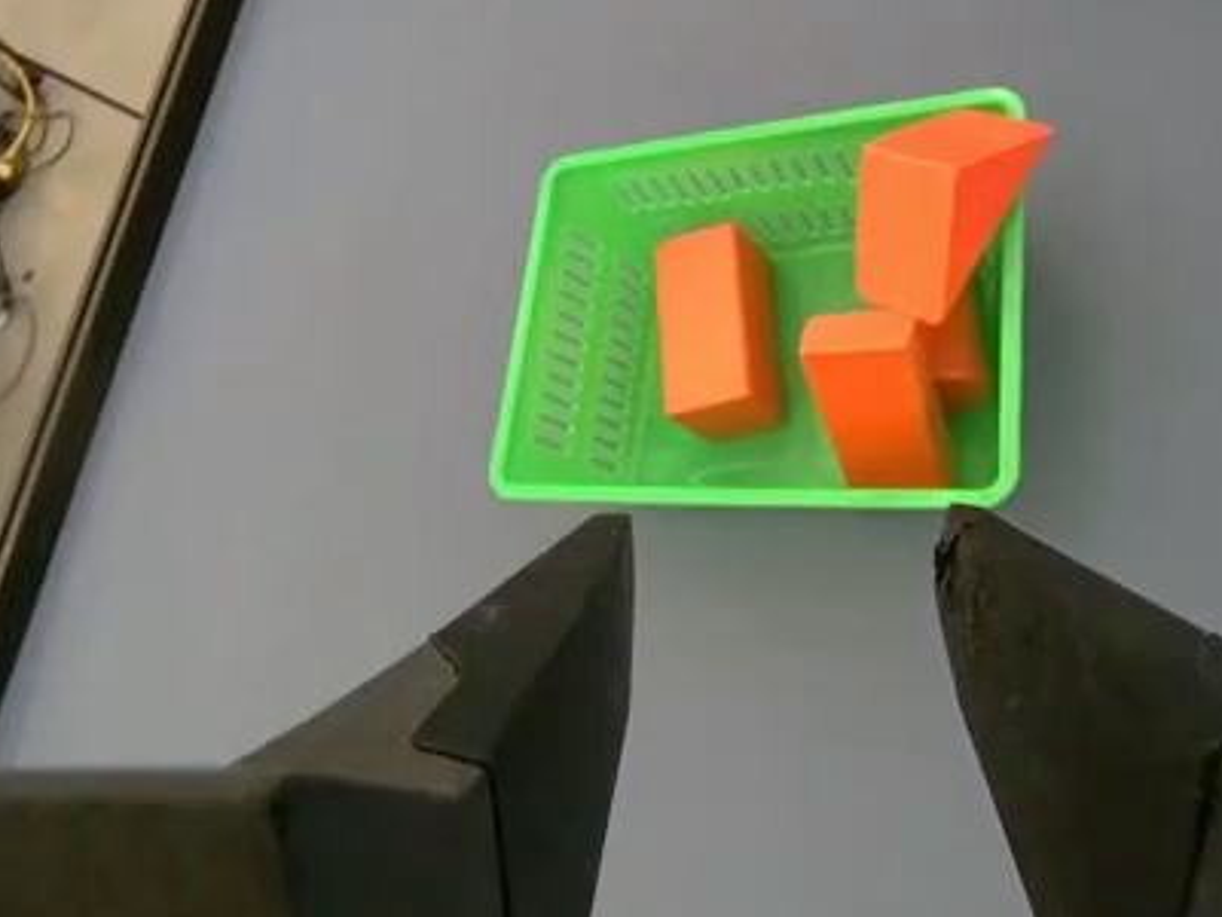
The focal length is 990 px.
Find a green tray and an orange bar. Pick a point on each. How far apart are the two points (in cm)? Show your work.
Green tray: at (594, 447), depth ~ 32.1 cm
Orange bar: at (716, 279), depth ~ 31.2 cm
Gap across the image ~ 6.6 cm
Depth gap = 32.1 - 31.2 = 0.9 cm
Total distance = sqrt(gap across the image**2 + depth gap**2) = sqrt(6.6**2 + 0.9**2) = 6.7 cm
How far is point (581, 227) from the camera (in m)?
0.328
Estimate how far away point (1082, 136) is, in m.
0.312
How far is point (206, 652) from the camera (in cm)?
40.4
